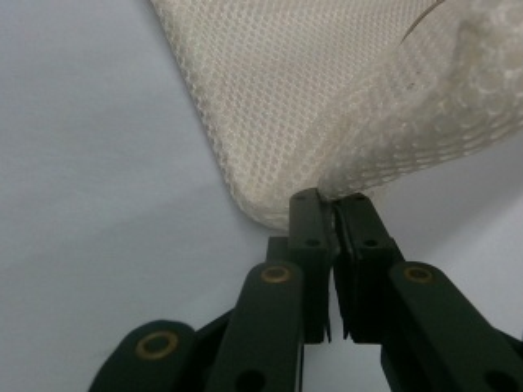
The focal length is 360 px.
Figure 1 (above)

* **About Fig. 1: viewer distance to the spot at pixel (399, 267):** 7 cm
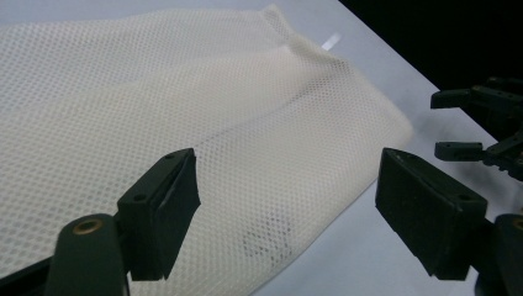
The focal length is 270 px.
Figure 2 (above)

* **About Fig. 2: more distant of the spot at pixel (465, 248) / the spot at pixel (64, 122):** the spot at pixel (64, 122)
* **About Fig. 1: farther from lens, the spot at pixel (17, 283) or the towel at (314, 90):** the towel at (314, 90)
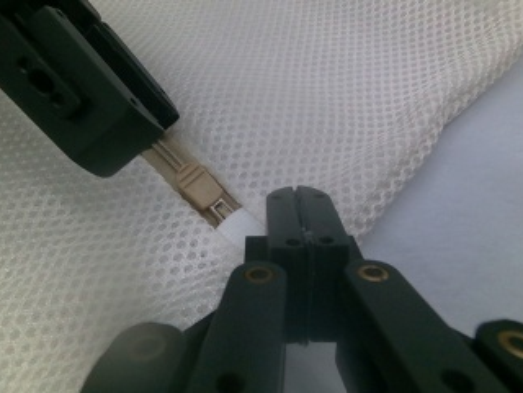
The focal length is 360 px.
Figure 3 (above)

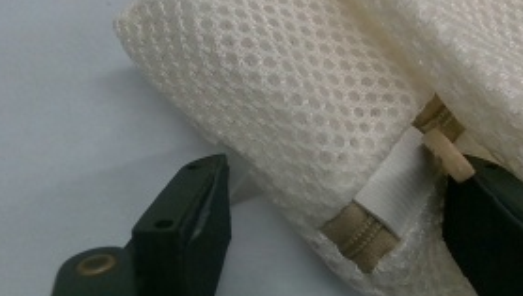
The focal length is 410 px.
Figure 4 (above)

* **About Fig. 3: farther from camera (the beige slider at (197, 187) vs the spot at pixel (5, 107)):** the spot at pixel (5, 107)
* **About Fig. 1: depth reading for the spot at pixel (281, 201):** 12 cm
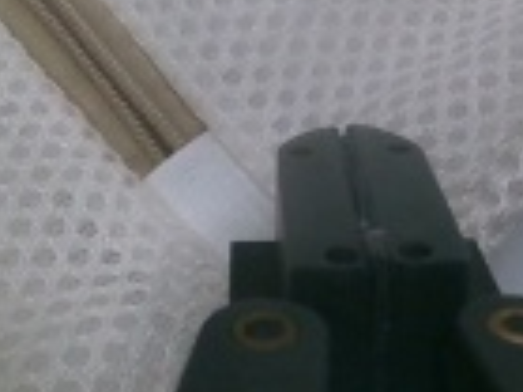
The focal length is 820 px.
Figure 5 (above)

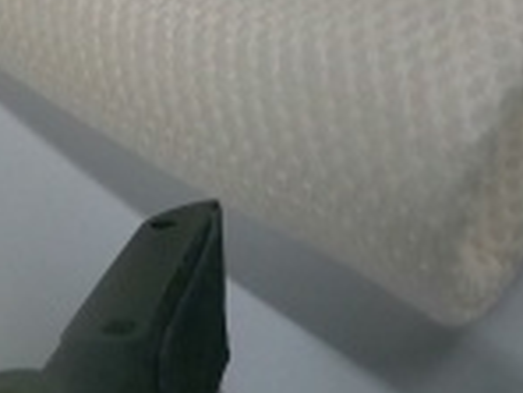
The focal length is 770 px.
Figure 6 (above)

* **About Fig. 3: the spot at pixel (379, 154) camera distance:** 12 cm
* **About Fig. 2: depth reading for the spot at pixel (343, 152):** 29 cm
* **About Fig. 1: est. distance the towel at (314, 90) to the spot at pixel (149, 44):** 7 cm
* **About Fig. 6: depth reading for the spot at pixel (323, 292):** 15 cm
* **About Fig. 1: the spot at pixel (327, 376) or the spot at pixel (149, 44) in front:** the spot at pixel (327, 376)
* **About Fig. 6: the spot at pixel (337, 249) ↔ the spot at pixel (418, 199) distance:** 2 cm
